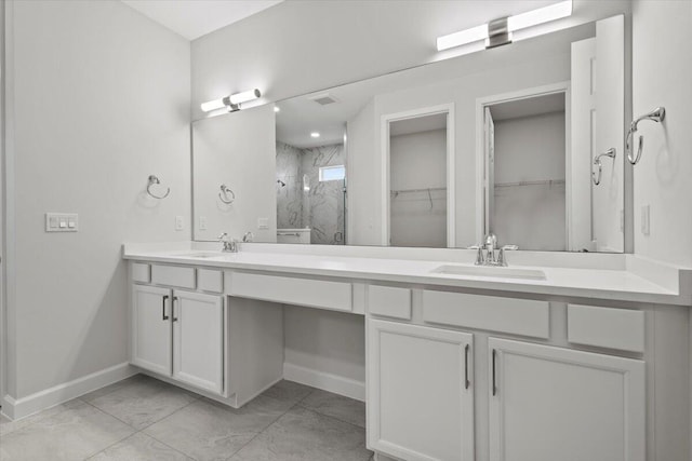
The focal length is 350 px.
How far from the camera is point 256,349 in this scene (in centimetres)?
211

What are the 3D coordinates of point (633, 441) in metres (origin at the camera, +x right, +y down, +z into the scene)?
(0.84, 0.62, 1.01)

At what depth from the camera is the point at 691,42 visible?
926 millimetres

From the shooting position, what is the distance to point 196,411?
193cm

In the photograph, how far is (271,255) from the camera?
7.25ft

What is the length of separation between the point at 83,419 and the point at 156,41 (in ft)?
8.21

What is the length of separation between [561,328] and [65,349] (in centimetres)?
257

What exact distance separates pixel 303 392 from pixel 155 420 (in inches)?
32.1

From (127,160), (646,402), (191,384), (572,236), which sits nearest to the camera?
(646,402)

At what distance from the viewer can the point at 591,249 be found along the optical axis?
1.51m

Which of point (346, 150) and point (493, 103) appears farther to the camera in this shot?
point (346, 150)

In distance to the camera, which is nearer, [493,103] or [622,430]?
[622,430]

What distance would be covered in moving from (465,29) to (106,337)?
2.82 m

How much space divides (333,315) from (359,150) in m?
1.03

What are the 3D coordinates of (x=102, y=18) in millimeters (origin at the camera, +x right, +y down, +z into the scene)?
(-1573, -1367, 2236)

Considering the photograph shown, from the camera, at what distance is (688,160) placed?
0.95m

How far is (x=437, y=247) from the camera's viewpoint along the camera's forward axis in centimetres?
182

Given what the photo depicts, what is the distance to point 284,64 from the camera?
234cm

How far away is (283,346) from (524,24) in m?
2.28

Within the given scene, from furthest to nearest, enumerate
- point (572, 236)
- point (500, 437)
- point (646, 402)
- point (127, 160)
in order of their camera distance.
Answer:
1. point (127, 160)
2. point (572, 236)
3. point (500, 437)
4. point (646, 402)

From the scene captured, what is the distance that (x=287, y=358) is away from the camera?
2.36 meters

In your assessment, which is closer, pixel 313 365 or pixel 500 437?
pixel 500 437

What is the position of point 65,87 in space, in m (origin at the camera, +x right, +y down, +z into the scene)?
(-1.66, -0.84, 2.05)
